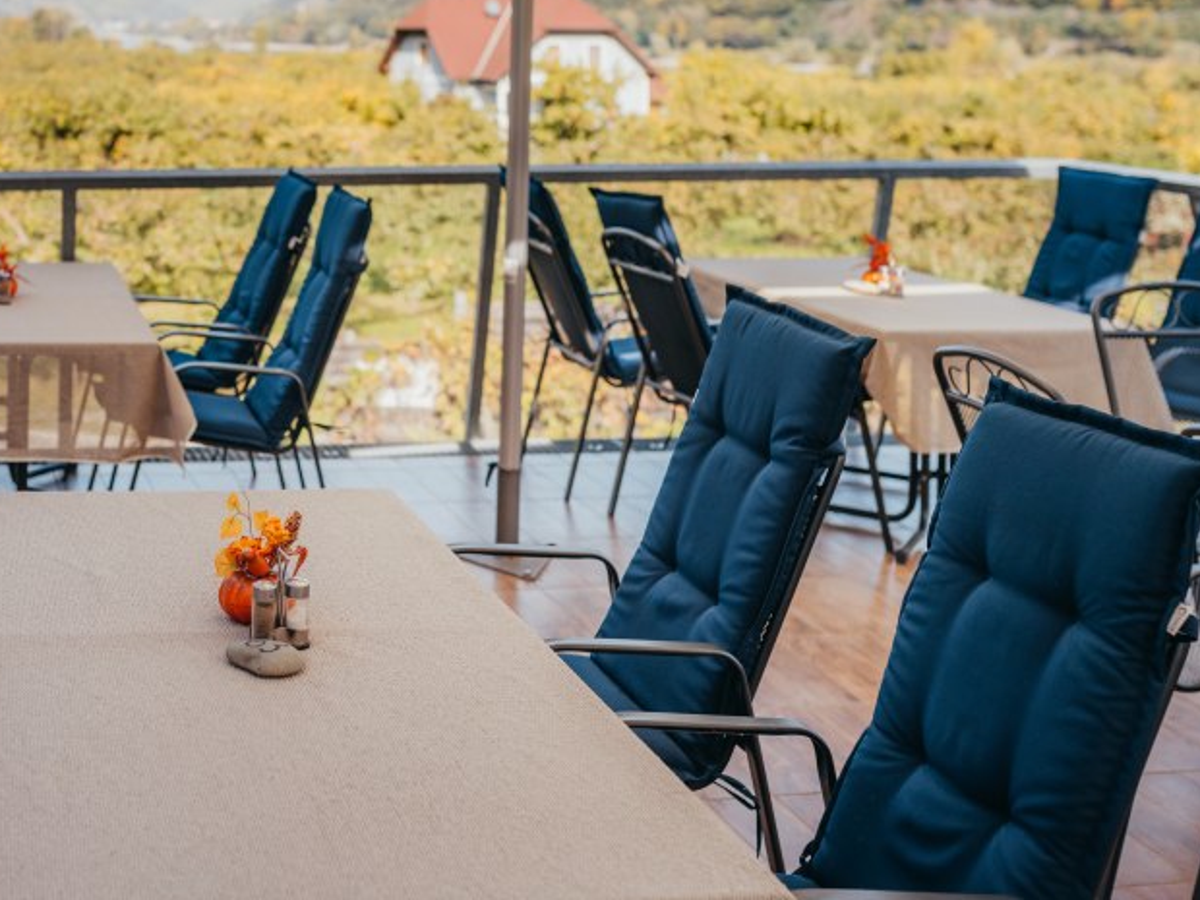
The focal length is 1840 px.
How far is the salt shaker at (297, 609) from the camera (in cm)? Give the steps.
Edges: (297, 576), (298, 649)
True size: about 9.7 cm
Size in pixels = sqrt((298 - 297)^2 + (649 - 576)^2) = 73 px
Distance = focal length * true size / size in pixels = 1840 * 9.7 / 73 = 244.5 cm
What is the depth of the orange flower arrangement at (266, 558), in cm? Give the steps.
Edges: (242, 495), (243, 625)
True size: about 17.9 cm
Size in pixels = sqrt((243 - 242)^2 + (625 - 495)^2) = 130 px
Distance = focal length * true size / size in pixels = 1840 * 17.9 / 130 = 253.4 cm
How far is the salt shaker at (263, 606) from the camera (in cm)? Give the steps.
Edges: (267, 579), (263, 640)
True size: about 8.0 cm
Size in pixels = sqrt((267 - 263)^2 + (640 - 579)^2) = 61 px
Distance = focal length * true size / size in pixels = 1840 * 8.0 / 61 = 241.3 cm
